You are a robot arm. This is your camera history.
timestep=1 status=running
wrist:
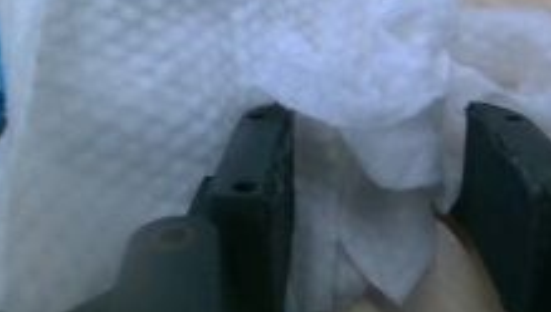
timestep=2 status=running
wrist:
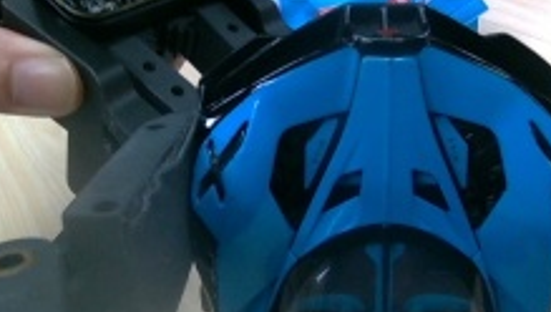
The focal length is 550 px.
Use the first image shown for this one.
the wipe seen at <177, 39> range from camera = 8.3 cm
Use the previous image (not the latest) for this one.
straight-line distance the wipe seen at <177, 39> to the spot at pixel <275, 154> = 2.4 cm
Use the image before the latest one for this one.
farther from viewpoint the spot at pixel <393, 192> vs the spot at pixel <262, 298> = The spot at pixel <393, 192>
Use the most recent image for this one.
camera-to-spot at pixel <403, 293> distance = 7.3 cm
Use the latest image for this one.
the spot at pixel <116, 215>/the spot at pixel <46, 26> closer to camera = The spot at pixel <116, 215>
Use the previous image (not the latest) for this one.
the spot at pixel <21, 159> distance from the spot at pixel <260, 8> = 4.2 cm
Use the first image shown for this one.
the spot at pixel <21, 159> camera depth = 7.3 cm
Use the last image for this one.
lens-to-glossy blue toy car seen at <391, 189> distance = 7.3 cm
